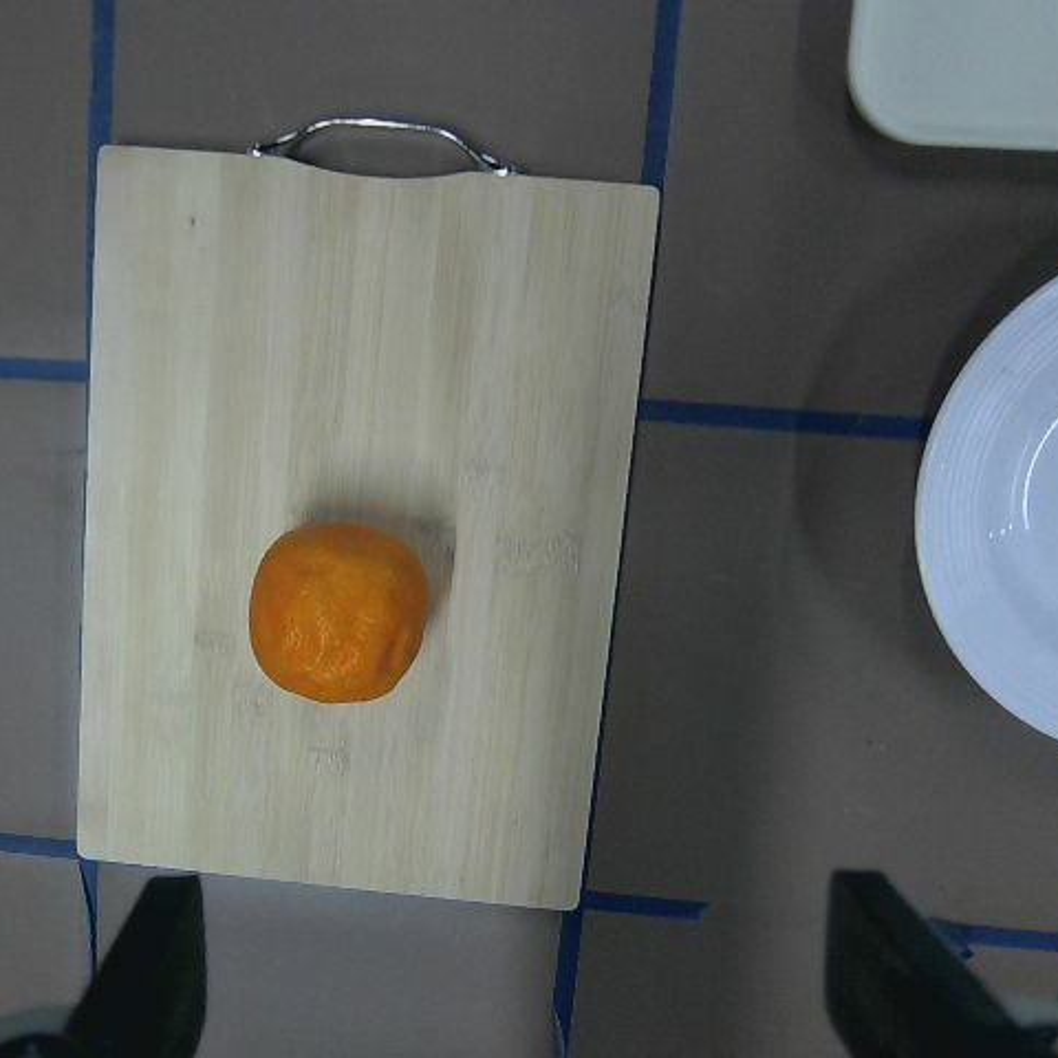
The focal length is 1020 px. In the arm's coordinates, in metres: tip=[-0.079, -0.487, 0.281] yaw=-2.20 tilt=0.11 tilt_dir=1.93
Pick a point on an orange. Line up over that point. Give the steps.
Orange: pixel (340, 596)
Where the gripper would land: (497, 538)
Gap right in the picture ≈ -0.057 m
Gap up in the picture ≈ -0.008 m
Picture right, in the arm's axes = (cos(yaw), sin(yaw)) = (cos(-2.20), sin(-2.20)) = (-0.589, -0.808)
Picture up, in the arm's axes = (-sin(yaw), cos(yaw)) = (0.808, -0.589)
Move = gap right × picture right + gap up × picture up = -0.057 × (-0.589, -0.808) + (-0.008) × (0.808, -0.589) = (0.027, 0.051) m
New position = tip + move = (-0.079, -0.487) + (0.027, 0.051) = (-0.052, -0.436) m
Distance to move = √(0.027² + 0.051²) = 0.058 m
Lined up before moving (within 0.02 m)? 0.058 ≥ 0.02, so no
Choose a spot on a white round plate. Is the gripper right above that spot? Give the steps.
White round plate: pixel (1021, 494)
Where the gripper would land: (497, 538)
Gap right in the picture ≈ 0.209 m
Gap up in the picture ≈ 0.021 m
Picture right, in the arm's axes = (cos(yaw), sin(yaw)) = (cos(-2.20), sin(-2.20)) = (-0.589, -0.808)
Picture up, in the arm's axes = (-sin(yaw), cos(yaw)) = (0.808, -0.589)
Move = gap right × picture right + gap up × picture up = 0.209 × (-0.589, -0.808) + 0.021 × (0.808, -0.589) = (-0.106, -0.181) m
New position = tip + move = (-0.079, -0.487) + (-0.106, -0.181) = (-0.185, -0.668) m
Distance to move = √((-0.106)² + (-0.181)²) = 0.210 m
Lined up (within 0.02 m)? 0.210 ≥ 0.02, so no
